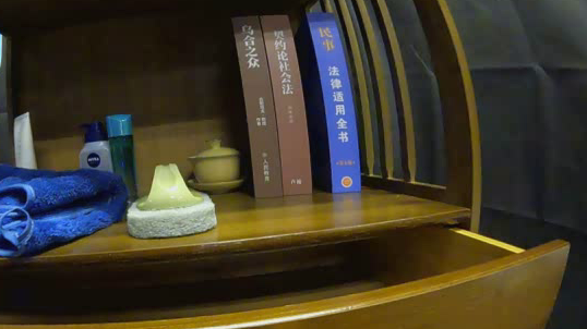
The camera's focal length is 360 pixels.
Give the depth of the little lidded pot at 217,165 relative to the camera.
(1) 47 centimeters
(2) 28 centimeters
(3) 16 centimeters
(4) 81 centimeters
(1) 47 centimeters
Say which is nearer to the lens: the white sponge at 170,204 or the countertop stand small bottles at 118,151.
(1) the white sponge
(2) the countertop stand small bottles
(1) the white sponge
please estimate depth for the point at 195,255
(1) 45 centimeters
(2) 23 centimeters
(2) 23 centimeters
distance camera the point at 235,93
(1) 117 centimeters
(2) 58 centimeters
(2) 58 centimeters
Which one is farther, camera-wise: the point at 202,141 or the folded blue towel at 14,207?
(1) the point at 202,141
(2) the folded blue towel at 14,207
(1) the point at 202,141
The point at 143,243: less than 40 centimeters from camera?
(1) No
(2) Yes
(2) Yes
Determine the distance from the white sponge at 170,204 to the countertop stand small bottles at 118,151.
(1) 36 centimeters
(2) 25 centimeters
(2) 25 centimeters
